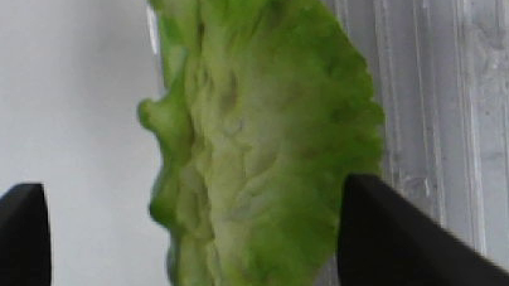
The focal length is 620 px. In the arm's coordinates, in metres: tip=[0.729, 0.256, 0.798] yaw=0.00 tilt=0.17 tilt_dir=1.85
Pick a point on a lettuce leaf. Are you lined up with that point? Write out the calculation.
Lettuce leaf: pixel (265, 117)
Where the gripper would land: (188, 222)
Offset right in the picture ≈ 0.020 m
Offset up in the picture ≈ 0.004 m
Picture right, in the arm's axes = (cos(yaw), sin(yaw)) = (cos(0.00), sin(0.00)) = (1.000, 0.000)
Picture up, in the arm's axes = (-sin(yaw), cos(yaw)) = (0.000, 1.000)
Move = offset right × picture right + offset up × picture up = 0.020 × (1.000, 0.000) + 0.004 × (0.000, 1.000) = (0.020, 0.004) m
Target = tip + move = (0.729, 0.256) + (0.020, 0.004) = (0.749, 0.260) m
Distance to move = √(0.020² + 0.004²) = 0.02040 m
Lined up (within 0.02 m)? 0.02040 ≥ 0.02, so no
